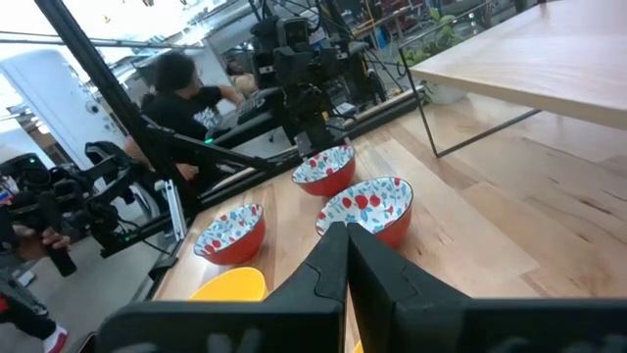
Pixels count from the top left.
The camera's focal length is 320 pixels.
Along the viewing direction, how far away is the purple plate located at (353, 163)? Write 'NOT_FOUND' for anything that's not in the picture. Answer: NOT_FOUND
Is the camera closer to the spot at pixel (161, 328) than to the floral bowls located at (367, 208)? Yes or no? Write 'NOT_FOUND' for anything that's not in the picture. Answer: Yes.
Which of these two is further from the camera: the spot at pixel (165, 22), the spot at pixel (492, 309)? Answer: The spot at pixel (165, 22).
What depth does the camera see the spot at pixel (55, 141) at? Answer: 3.647 m.
